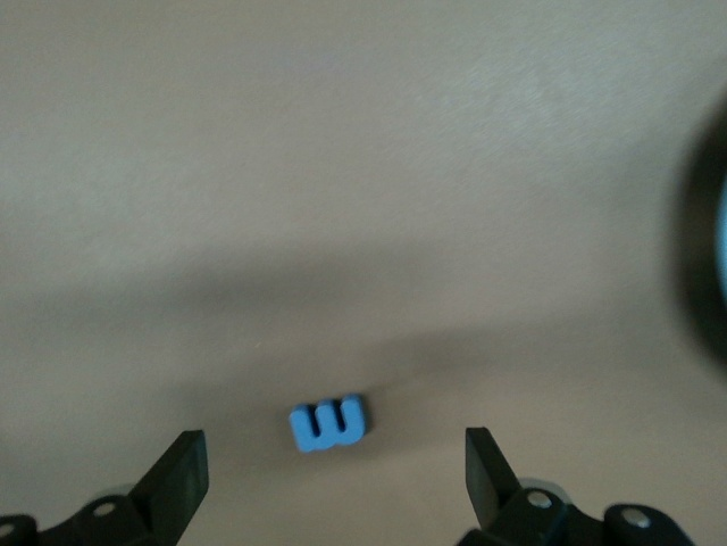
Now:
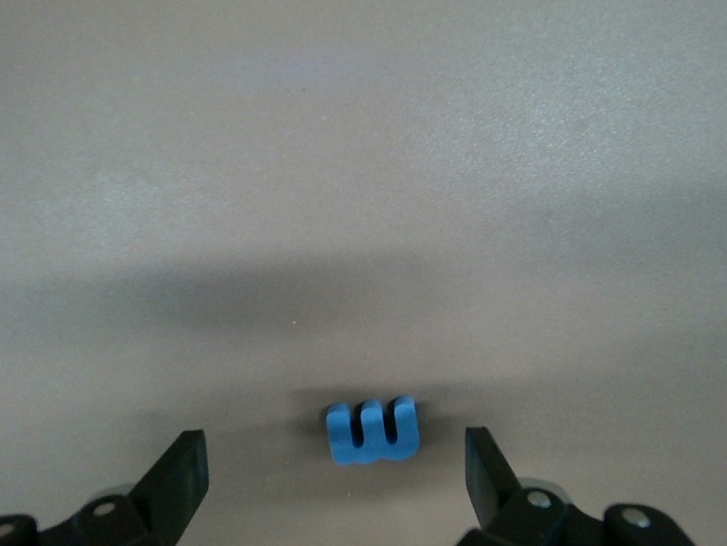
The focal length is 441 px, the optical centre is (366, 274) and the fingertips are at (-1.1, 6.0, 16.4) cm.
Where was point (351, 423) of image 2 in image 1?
[309, 419]
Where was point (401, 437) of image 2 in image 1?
[349, 426]
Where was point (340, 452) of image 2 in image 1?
[303, 441]
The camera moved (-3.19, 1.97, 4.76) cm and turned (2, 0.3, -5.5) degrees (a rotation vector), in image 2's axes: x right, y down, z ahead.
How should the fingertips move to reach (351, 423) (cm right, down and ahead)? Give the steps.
In image 1: (309, 419)
Lens distortion: small
With the camera's turn undone = (309, 419) rotated by (-2, -0.3, 5.5) degrees = (291, 430)
Disparity in x = 291 - 351 = -60 px
Pixels from centre = 291 - 366 = -75 px
Depth = (focal length * move right - pixels from centre * move ahead) / disparity = (441 * (-3.19) - (-75) * 4.76) / (-60) = (-1406.79 - (-357)) / (-60) = -1049.79 / (-60) = 17.5 cm
Right of the camera = (x - centre x) * depth / focal length = (351 - 366) * 17.5 / 441 = -0.6 cm
Down from the camera = (y - centre y) * depth / focal length = (423 - 274) * 17.5 / 441 = 5.9 cm
From the fingertips = (right, down, depth) - fingertips = (-0.6, 5.9, 17.5) - (-1.1, 6.0, 16.4) = (0.5, -0.1, 1.1) cm
If I closed now, would that point be between the fingertips? maybe
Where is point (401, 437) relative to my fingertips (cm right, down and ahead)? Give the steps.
In image 1: (349, 426)
Lens distortion: small
With the camera's turn undone = (349, 426) rotated by (-2, -0.3, 5.5) degrees = (331, 441)
Disparity in x = 331 - 401 = -70 px
Pixels from centre = 331 - 366 = -35 px
Depth = (focal length * move right - pixels from centre * move ahead) / disparity = (441 * (-3.19) - (-35) * 4.76) / (-70) = (-1406.79 - (-166.6)) / (-70) = -1240.19 / (-70) = 17.7 cm
Right of the camera = (x - centre x) * depth / focal length = (401 - 366) * 17.7 / 441 = 1.4 cm
Down from the camera = (y - centre y) * depth / focal length = (437 - 274) * 17.7 / 441 = 6.5 cm
From the fingertips = (right, down, depth) - fingertips = (1.4, 6.5, 17.7) - (-1.1, 6.0, 16.4) = (2.5, 0.5, 1.3) cm
If I closed now, would that point be between the fingertips? maybe
